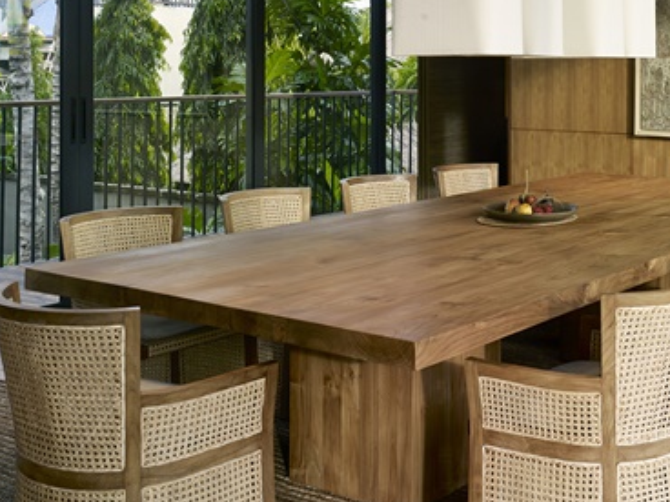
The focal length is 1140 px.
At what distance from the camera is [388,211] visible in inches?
173

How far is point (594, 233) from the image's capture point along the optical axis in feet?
12.8

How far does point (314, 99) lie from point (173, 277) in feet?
14.3

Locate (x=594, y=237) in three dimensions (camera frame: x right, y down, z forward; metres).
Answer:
(0.83, -0.05, 3.80)

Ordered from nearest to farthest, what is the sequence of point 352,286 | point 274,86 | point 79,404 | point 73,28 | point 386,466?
point 79,404 → point 352,286 → point 386,466 → point 73,28 → point 274,86

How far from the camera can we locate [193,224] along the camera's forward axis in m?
6.32

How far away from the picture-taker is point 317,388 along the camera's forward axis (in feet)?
11.5

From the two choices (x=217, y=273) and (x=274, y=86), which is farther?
(x=274, y=86)

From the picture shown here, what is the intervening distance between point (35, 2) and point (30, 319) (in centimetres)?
326

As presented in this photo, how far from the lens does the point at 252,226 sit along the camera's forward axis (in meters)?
4.33

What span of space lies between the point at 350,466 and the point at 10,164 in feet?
8.44

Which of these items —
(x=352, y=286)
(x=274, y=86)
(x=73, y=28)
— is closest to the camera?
(x=352, y=286)

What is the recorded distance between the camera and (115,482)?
7.96ft

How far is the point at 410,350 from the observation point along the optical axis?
2343 millimetres

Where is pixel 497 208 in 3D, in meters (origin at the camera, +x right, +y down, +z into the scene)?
(0.60, -0.16, 4.31)

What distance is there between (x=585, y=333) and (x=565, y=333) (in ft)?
1.08

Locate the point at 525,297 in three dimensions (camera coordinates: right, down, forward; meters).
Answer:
(0.45, 0.11, 2.82)

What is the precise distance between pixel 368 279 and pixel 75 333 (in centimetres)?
91

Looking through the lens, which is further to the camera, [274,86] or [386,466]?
[274,86]

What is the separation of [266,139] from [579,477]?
432 centimetres

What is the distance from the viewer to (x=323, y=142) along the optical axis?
287 inches

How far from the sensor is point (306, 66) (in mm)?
7008

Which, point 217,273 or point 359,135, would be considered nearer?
point 217,273
